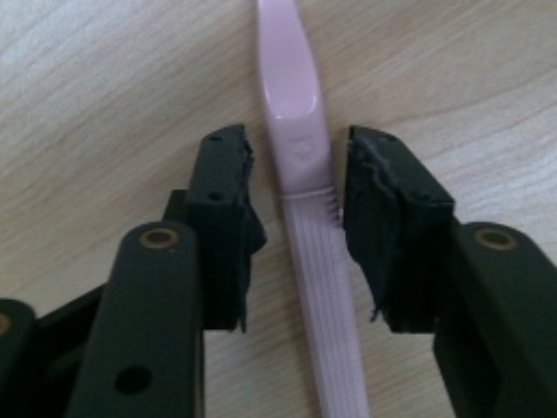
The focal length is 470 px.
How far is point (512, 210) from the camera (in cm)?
11.4
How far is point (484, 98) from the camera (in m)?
0.105
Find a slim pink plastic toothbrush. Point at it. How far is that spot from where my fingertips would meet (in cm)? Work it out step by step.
Where the fingertips would meet: pixel (292, 168), depth ~ 11.2 cm
Slim pink plastic toothbrush: pixel (296, 119), depth ~ 10.1 cm
Forward = object depth - fingertip depth = 10.1 - 11.2 = -1.1 cm
Right of the fingertips ~ 0.0 cm
Down from the fingertips ~ -1.1 cm
Distance = sqrt(forward**2 + right**2 + down**2) = sqrt((-1.1)**2 + 0.0**2 + (-1.1)**2) = 1.6 cm
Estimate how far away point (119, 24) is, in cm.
9.7
